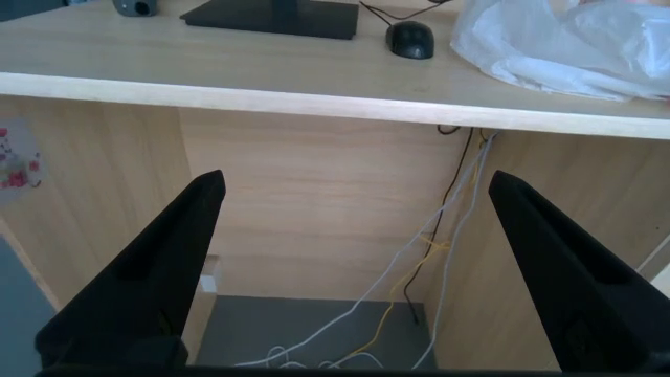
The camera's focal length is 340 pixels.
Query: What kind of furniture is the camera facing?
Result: A light wooden desk
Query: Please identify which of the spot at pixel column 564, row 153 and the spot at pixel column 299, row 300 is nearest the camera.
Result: spot at pixel column 564, row 153
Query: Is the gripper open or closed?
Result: The gripper is open.
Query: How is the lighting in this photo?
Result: Rather dim, but clear enough to see
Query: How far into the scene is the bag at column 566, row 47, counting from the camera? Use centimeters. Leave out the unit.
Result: 33.6
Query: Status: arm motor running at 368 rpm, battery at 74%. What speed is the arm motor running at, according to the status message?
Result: The arm motor is running at 368 rpm.
